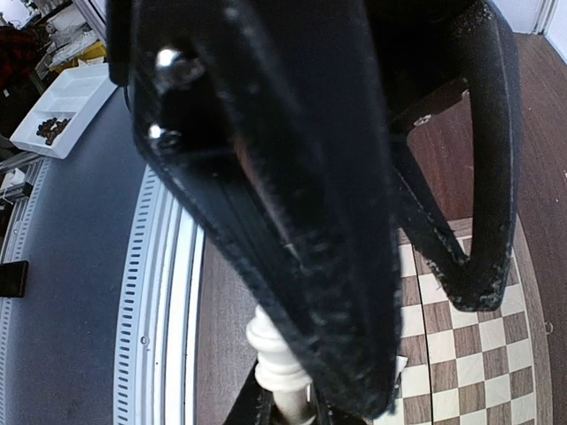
What's farther from the viewpoint: the spot at pixel (42, 227) or the spot at pixel (225, 345)?
=> spot at pixel (42, 227)
Check if the spot at pixel (29, 247) is closer to camera than the spot at pixel (33, 122).
=> Yes
Give the depth of the spot at pixel (197, 377) relative to the camera. Give it in centimetres.
=> 30.5
